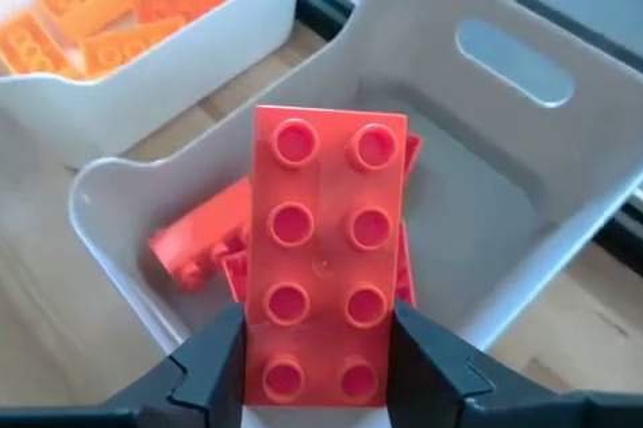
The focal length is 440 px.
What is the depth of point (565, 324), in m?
0.207
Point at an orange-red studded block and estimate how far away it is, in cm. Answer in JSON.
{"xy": [323, 257], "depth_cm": 8.8}
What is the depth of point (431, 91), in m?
0.245
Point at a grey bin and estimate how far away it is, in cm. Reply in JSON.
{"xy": [501, 230], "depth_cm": 22.5}
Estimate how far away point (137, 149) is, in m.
0.260
